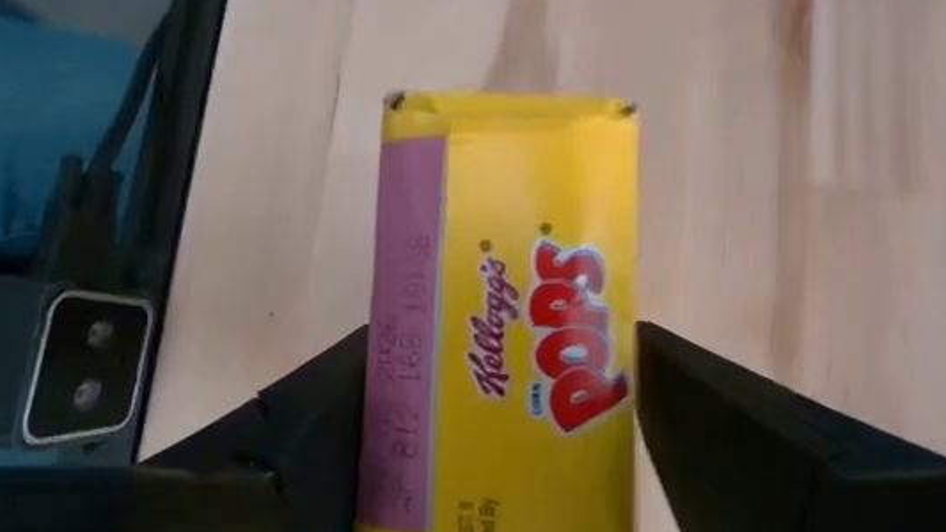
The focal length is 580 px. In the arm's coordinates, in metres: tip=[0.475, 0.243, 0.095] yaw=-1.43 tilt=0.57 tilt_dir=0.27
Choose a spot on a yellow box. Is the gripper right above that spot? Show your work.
Yellow box: pixel (494, 470)
Going straight down, the gripper lands at: (516, 344)
Gap right in the image ≈ -0.004 m
Gap up in the image ≈ -0.019 m
Image right, in the arm's axes = (cos(yaw), sin(yaw)) = (cos(-1.43), sin(-1.43)) = (0.140, -0.990)
Image up, in the arm's axes = (-sin(yaw), cos(yaw)) = (0.990, 0.140)
Move = gap right · image right + gap up · image up = -0.004 · (0.140, -0.990) + (-0.019) · (0.990, 0.140) = (-0.019, 0.001) m
New position = tip + move = (0.475, 0.243) + (-0.019, 0.001) = (0.456, 0.244) m
Distance to move = √((-0.019)² + 0.001²) = 0.019 m
Lined up (within 0.02 m)? 0.019 < 0.02, so yes
